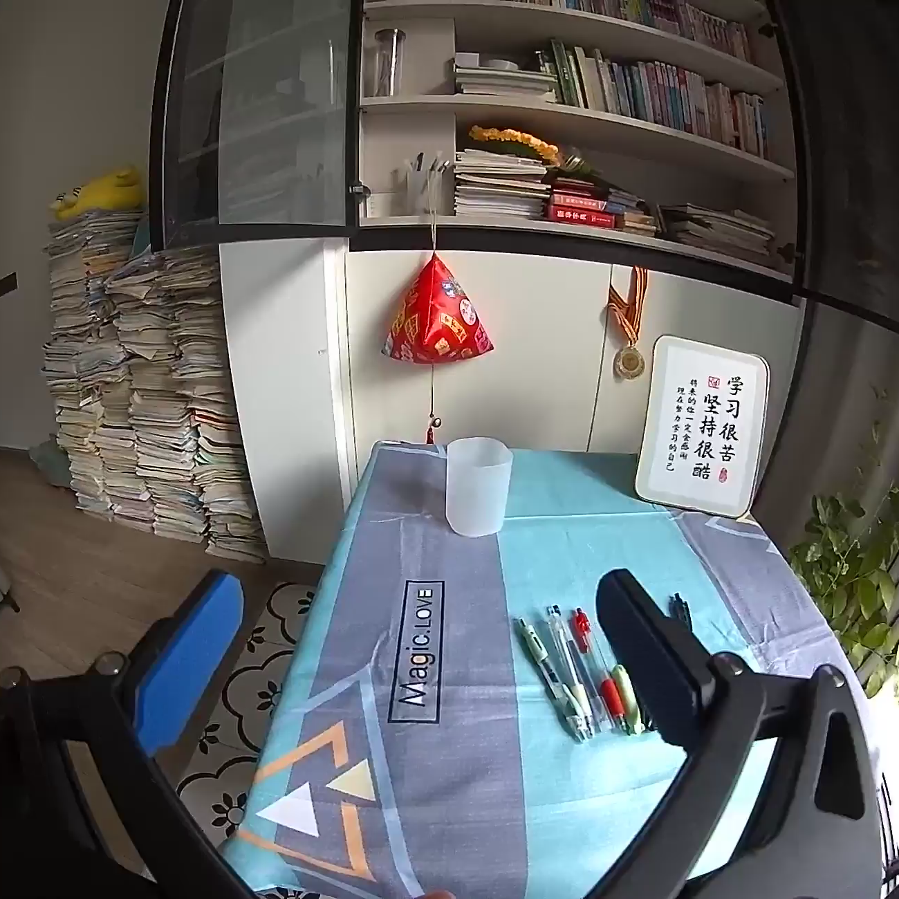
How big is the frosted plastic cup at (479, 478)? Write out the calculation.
True size ≈ 11.5 cm
Edges: (478, 536), (480, 437)
Size in pixels = √((480 − 478)² + (536 − 437)²) = 99 px
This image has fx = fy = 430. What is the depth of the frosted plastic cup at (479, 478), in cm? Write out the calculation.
Depth = focal length × true size / size in pixels = 430 × 11.5 / 99 = 49.9 cm
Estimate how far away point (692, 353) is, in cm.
50.9
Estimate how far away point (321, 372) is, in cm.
80.8
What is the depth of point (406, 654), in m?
0.34
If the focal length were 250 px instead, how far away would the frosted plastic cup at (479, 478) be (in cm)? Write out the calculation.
Depth = focal length × true size / size in pixels = 250 × 11.5 / 99 = 29.0 cm
